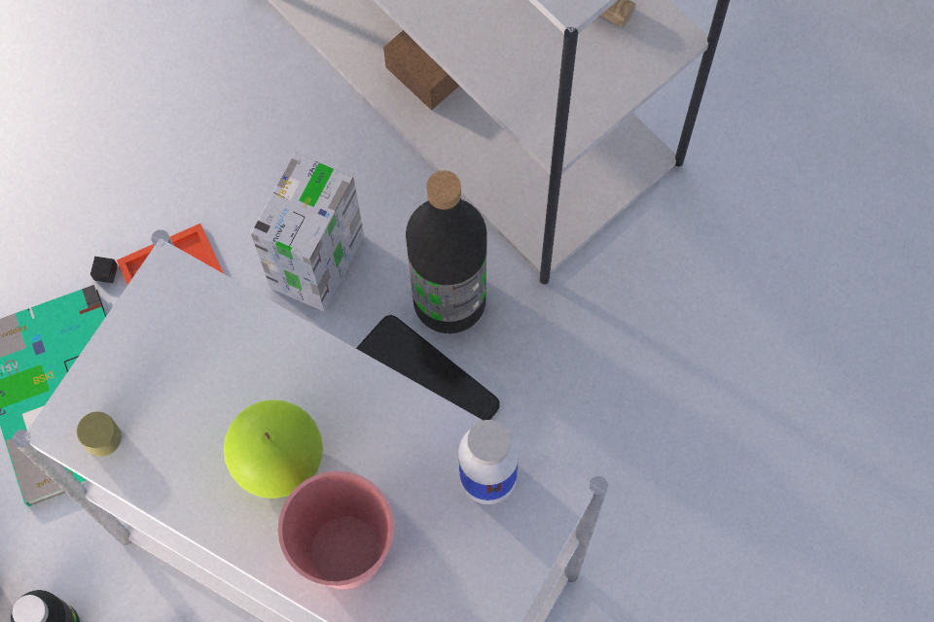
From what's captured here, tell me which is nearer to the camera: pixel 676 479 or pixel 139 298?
pixel 139 298

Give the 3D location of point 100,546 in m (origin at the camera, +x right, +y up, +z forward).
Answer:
(-0.363, -0.234, 1.666)

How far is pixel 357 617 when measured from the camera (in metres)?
1.244

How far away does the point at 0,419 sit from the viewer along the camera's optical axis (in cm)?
169.1

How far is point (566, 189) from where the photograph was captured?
177.3 centimetres

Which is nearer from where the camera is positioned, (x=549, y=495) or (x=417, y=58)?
(x=549, y=495)

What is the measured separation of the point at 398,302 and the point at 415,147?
0.570 feet

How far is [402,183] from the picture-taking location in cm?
178.8

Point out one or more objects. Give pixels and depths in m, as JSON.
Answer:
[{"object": "bottle", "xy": [488, 462], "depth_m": 1.168}, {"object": "box", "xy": [308, 231], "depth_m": 1.601}]

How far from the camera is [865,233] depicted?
176.6 centimetres

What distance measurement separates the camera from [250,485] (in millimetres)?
1228

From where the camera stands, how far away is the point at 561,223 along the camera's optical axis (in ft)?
5.775

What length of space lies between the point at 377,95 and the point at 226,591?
21.73 inches

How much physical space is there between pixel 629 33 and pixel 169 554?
2.198 feet

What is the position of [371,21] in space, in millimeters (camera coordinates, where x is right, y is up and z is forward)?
(-105, 317, 1837)

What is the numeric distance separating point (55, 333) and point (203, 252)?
0.568 feet

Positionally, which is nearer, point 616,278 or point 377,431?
point 377,431

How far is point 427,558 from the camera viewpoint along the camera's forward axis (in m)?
1.257
